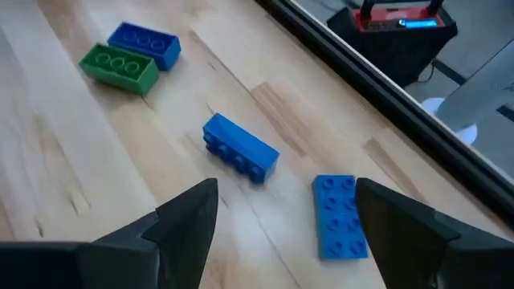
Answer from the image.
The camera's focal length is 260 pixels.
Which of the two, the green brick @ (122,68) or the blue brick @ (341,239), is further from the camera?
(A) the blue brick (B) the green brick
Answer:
B
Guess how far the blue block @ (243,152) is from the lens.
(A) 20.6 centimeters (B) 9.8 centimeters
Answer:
A
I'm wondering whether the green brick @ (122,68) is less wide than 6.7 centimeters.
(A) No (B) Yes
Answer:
B
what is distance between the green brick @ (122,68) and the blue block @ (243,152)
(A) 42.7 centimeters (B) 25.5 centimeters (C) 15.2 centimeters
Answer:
C
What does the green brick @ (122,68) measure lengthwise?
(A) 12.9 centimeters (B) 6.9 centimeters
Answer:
B
